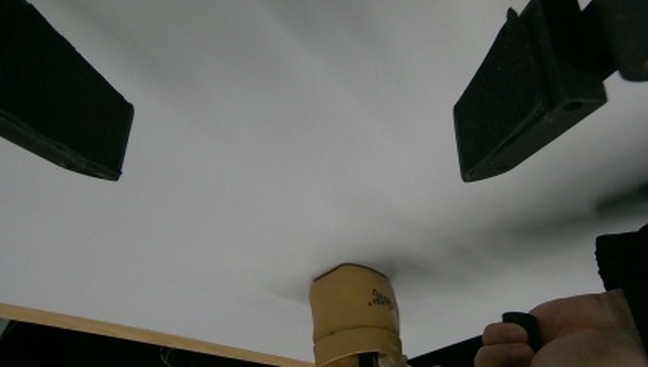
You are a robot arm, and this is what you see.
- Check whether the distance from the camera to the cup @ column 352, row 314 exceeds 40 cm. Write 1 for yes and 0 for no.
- 0
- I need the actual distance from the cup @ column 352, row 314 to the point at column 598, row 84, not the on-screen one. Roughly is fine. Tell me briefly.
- About 25 cm apart.
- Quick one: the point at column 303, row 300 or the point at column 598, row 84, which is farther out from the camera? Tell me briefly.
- The point at column 303, row 300, it's more distant.
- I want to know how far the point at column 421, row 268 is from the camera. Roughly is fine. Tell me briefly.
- Maybe 32 cm.
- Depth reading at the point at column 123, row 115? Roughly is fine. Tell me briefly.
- Approximately 9 cm.
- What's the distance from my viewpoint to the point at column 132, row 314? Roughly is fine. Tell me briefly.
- The point at column 132, row 314 sits about 34 cm away.
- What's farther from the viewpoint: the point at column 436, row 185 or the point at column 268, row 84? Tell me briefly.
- The point at column 436, row 185 is further away.
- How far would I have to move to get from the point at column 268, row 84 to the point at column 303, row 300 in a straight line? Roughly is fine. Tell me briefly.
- That's roughly 25 cm.
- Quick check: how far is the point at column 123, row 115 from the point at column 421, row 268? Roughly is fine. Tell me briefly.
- About 29 cm, straight-line.
